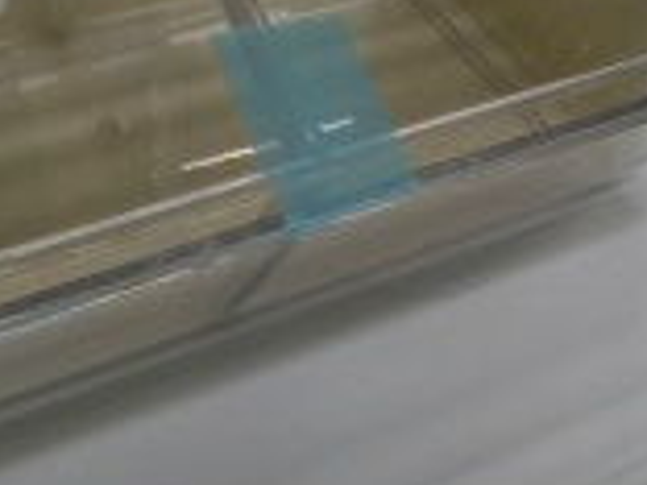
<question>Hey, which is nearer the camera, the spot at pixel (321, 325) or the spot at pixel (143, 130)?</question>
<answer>spot at pixel (321, 325)</answer>
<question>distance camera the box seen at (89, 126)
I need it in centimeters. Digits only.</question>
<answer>25</answer>
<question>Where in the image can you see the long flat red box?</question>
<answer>not visible</answer>
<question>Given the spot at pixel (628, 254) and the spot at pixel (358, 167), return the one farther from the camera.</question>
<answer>spot at pixel (628, 254)</answer>
